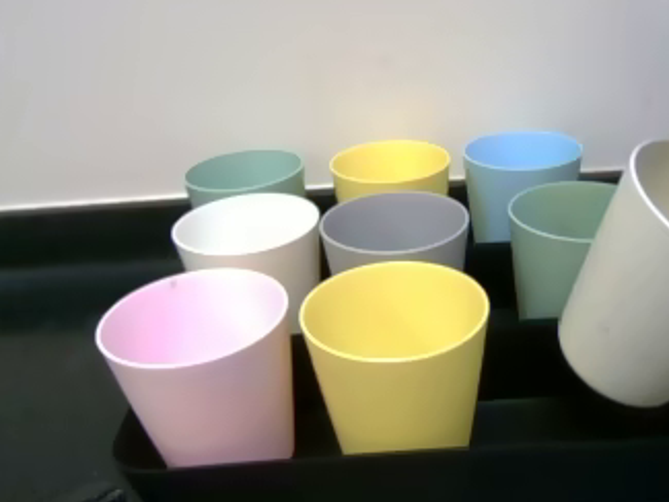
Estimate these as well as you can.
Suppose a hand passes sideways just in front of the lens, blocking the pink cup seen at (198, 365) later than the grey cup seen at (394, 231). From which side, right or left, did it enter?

right

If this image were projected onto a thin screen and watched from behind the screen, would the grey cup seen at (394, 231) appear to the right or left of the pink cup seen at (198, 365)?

left

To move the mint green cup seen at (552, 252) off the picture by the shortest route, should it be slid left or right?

right

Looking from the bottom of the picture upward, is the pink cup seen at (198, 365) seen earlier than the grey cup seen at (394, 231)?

yes

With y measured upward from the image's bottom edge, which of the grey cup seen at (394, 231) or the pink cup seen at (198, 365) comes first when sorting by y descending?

the grey cup

